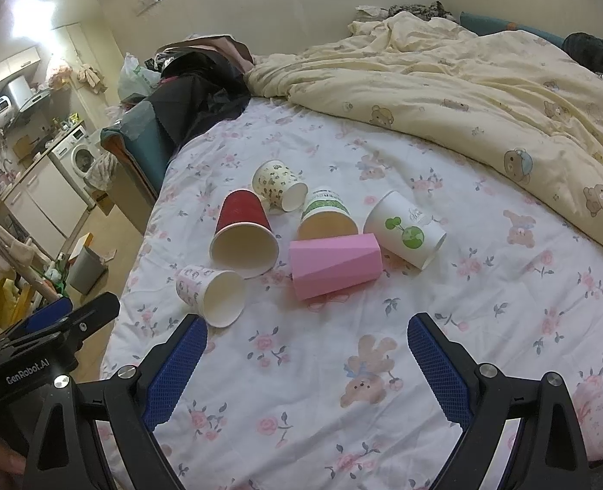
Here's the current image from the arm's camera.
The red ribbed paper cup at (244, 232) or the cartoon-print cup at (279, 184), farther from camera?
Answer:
cartoon-print cup
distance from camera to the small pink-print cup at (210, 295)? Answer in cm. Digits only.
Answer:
28.5
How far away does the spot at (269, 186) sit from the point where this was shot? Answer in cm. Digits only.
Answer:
40.7
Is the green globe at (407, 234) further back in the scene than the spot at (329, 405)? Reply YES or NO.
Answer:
YES
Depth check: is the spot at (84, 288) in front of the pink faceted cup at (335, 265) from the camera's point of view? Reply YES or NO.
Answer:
NO
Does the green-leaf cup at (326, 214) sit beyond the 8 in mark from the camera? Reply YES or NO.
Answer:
YES
